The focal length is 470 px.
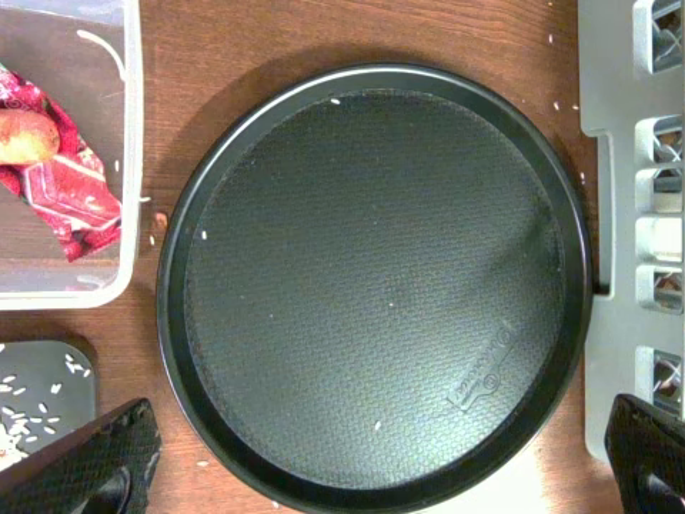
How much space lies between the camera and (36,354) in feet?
1.051

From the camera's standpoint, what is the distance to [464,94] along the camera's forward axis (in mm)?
368

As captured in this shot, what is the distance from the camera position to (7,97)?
298 mm

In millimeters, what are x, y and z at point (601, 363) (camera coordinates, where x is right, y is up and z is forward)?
(242, -100, 410)

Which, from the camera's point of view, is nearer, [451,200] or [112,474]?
[112,474]

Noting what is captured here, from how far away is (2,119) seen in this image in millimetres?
285

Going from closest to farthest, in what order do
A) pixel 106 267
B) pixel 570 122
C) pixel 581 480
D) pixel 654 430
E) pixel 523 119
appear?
pixel 654 430, pixel 106 267, pixel 523 119, pixel 570 122, pixel 581 480

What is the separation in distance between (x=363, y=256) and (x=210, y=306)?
120mm

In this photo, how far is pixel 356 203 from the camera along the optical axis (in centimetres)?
36.6

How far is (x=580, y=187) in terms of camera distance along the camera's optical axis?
41.6 cm

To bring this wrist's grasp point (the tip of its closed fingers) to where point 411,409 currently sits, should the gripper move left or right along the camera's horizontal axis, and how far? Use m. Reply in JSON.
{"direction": "right", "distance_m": 0.051}

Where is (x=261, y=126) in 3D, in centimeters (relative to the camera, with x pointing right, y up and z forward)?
(-5.7, 9.3, 33.7)

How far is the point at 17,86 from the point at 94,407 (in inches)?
8.31

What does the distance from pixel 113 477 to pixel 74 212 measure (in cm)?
27.2

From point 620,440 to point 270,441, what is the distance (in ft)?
1.037

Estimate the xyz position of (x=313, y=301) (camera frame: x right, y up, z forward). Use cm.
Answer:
(-2.2, -3.5, 36.3)

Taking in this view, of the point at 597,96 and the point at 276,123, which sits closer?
the point at 276,123

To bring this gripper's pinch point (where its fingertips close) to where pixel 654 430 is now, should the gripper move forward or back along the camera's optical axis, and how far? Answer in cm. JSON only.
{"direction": "back", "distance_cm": 2.0}

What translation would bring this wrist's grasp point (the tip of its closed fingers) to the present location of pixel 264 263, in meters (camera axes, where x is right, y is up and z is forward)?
(-0.065, 0.029, 0.258)

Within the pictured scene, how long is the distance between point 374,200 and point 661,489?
30.7cm

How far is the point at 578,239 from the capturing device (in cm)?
40.2

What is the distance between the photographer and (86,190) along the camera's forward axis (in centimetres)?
31.4

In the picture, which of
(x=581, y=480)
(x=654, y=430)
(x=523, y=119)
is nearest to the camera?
(x=654, y=430)

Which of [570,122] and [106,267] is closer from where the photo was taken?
[106,267]

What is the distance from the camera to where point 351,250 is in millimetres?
368

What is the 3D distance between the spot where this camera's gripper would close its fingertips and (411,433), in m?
0.322

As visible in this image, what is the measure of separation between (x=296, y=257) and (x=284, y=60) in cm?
14.7
